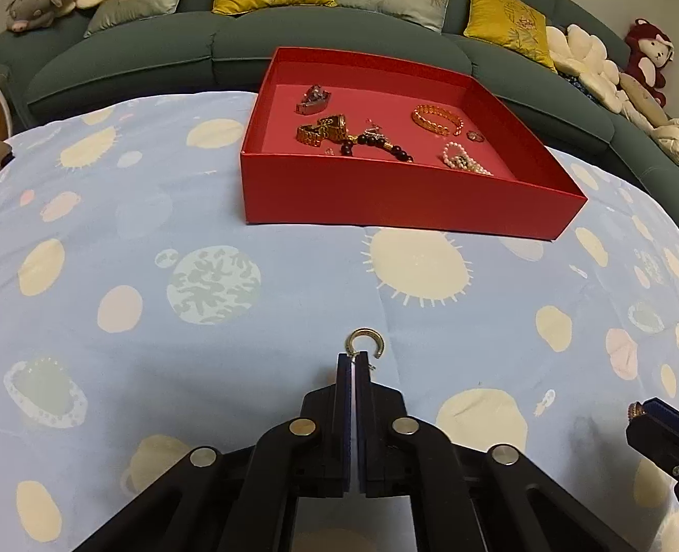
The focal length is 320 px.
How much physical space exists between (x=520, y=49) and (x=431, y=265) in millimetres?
1275

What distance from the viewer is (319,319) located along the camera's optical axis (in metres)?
0.154

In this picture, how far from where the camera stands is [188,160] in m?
0.216

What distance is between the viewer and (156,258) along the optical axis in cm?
16.1

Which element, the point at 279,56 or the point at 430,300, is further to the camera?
the point at 279,56

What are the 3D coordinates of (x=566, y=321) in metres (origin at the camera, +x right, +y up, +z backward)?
(0.153, -0.030, -0.175)

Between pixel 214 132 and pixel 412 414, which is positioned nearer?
pixel 412 414

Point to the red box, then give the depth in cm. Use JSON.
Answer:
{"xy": [402, 207], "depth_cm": 18.3}

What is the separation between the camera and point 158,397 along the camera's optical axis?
119 mm

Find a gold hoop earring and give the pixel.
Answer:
(365, 332)

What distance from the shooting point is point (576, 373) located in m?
0.151

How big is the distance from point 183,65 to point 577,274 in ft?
2.971

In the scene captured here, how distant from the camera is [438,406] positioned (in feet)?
0.441

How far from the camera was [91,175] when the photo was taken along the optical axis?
19.7cm

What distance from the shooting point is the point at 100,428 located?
4.04 inches

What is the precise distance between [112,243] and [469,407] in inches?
8.82

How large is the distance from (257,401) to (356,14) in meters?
1.086

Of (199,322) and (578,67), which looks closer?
(199,322)

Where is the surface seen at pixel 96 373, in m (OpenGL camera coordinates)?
(-0.120, -0.046, -0.117)
